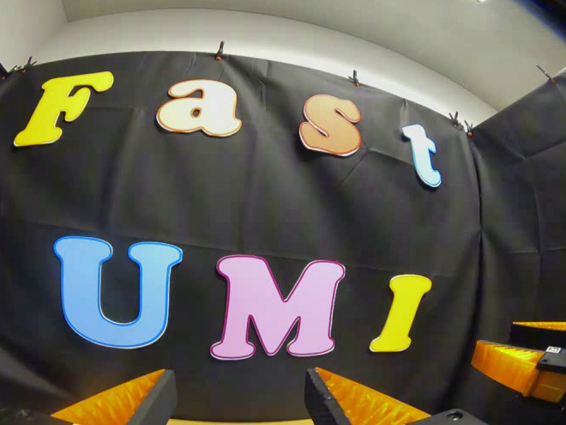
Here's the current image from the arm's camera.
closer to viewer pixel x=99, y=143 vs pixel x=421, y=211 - pixel x=99, y=143
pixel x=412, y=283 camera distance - 30.3 inches
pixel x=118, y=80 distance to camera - 26.7 inches
